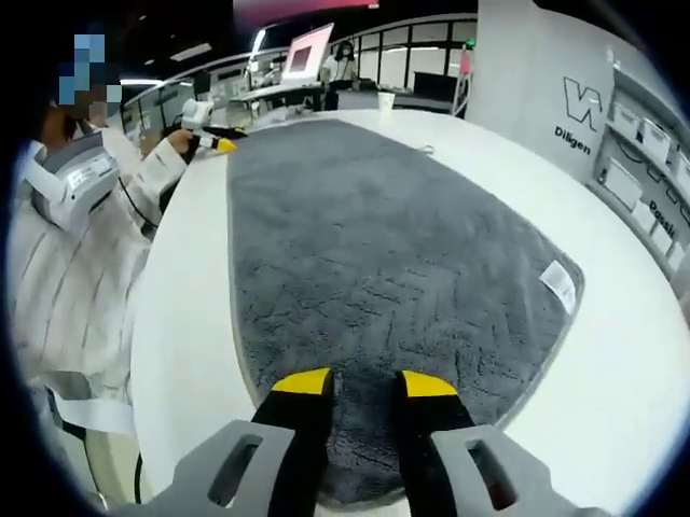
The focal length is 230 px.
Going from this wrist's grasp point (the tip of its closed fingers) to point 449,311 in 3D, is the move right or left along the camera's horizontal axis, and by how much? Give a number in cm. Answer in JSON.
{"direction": "right", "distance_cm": 5.3}

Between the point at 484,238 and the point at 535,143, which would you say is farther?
the point at 535,143

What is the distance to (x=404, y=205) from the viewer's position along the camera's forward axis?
241 millimetres

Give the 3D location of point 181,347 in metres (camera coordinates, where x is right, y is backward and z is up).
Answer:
(-0.127, -0.122, -0.057)

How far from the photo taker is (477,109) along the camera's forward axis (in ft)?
6.362

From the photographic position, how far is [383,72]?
362.5 cm

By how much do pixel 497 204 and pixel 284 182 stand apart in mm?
291

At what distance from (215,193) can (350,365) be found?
0.303 m

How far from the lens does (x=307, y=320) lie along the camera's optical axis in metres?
0.142

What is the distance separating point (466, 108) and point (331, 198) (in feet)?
9.530

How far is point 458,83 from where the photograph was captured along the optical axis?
182.7cm

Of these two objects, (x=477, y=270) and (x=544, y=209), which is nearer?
(x=477, y=270)

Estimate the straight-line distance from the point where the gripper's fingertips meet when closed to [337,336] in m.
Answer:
0.028

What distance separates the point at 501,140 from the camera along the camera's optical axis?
0.667 meters

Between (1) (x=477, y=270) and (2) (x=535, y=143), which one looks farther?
(2) (x=535, y=143)

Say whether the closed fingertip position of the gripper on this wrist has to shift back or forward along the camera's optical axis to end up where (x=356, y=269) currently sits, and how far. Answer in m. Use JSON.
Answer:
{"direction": "forward", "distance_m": 0.046}

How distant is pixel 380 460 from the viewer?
0.277ft

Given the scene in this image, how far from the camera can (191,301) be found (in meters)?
0.151

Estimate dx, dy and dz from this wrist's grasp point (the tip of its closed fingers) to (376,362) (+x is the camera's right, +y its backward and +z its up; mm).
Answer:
(0, 3, 1)

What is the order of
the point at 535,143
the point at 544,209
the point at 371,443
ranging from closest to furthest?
1. the point at 371,443
2. the point at 544,209
3. the point at 535,143

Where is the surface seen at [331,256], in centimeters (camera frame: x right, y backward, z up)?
(-2.0, -18.2, 0.9)

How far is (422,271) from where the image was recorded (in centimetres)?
17.4

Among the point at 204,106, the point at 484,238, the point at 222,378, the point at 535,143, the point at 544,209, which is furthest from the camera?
the point at 535,143

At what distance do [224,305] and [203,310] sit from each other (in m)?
0.020

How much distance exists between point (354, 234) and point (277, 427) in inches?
6.60

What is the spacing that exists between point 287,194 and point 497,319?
0.824ft

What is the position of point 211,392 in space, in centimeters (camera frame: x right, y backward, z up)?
(-8.9, -10.5, -7.7)
